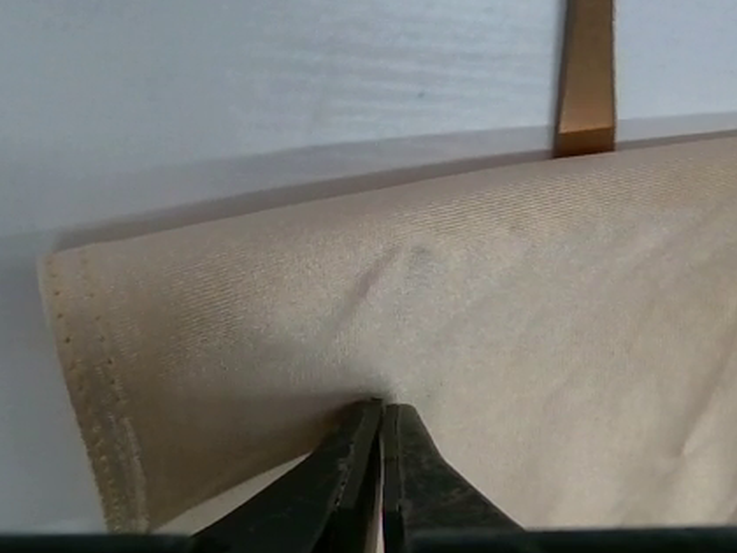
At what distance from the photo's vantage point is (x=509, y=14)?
12.4cm

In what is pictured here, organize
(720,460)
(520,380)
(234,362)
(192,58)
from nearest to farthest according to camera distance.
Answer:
1. (192,58)
2. (234,362)
3. (520,380)
4. (720,460)

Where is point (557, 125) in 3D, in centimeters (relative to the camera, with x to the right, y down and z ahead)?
(3.7, -3.0, 13.6)

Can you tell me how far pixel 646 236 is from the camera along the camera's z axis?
6.07 inches

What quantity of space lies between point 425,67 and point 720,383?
128 mm

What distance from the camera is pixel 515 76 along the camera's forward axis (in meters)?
0.129

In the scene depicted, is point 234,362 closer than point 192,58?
No

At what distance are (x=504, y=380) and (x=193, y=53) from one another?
0.093 metres

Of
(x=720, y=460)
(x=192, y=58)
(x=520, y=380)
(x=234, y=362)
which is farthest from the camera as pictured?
(x=720, y=460)

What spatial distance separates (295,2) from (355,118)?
0.021 meters

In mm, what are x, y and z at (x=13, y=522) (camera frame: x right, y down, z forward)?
(-67, 46, 128)

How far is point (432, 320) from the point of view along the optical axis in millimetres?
141

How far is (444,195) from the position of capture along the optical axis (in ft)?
0.430

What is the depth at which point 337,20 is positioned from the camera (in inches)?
4.46

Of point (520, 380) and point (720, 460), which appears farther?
point (720, 460)

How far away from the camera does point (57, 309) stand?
0.114 meters

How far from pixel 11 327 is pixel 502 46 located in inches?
3.81

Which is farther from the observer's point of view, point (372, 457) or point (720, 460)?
point (720, 460)

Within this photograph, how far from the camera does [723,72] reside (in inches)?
5.71

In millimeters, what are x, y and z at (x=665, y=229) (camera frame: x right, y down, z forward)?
(68, -11, 155)

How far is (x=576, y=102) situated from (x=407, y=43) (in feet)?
0.125

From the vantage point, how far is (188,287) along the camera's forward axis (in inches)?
4.74
